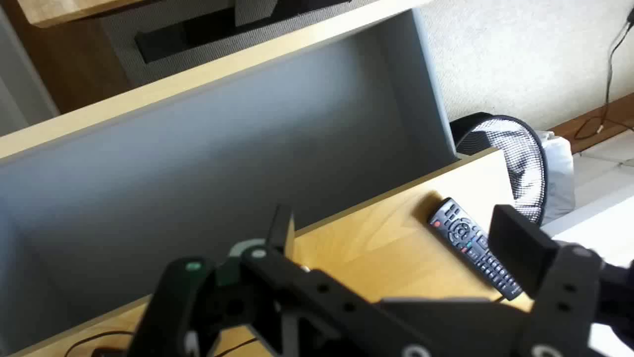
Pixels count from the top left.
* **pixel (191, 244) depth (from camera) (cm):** 71.6
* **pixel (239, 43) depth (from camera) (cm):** 104.5
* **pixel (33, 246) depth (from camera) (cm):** 65.8
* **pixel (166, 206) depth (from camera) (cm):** 69.0
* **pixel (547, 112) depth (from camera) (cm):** 142.4
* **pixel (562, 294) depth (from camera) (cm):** 8.9
